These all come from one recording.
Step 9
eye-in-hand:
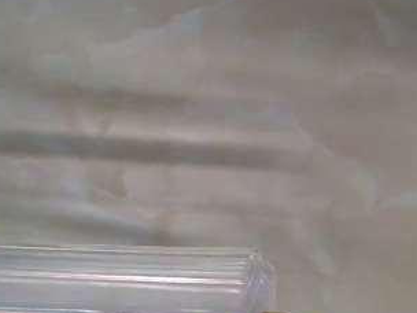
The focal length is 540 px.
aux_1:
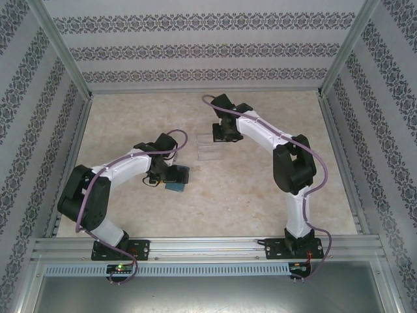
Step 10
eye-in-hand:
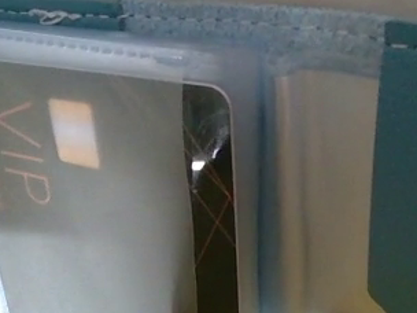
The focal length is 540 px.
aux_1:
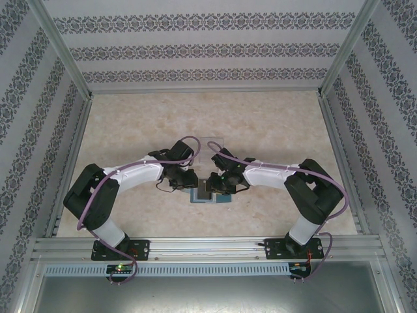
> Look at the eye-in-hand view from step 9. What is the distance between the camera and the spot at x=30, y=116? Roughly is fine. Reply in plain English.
The z-distance from the camera to the spot at x=30, y=116 is 179 mm.
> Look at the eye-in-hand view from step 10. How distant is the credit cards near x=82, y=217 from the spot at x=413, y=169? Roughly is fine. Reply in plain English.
Measured point to point, the spot at x=413, y=169 and the credit cards near x=82, y=217 are 57 mm apart.
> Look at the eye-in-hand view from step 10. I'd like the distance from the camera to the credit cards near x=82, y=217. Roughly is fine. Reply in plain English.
The distance between the lens and the credit cards near x=82, y=217 is 96 mm.
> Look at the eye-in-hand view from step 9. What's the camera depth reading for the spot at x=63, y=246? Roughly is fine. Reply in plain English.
Seen from the camera, the spot at x=63, y=246 lies at a depth of 184 mm.
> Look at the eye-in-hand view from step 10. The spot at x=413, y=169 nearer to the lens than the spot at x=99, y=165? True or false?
true
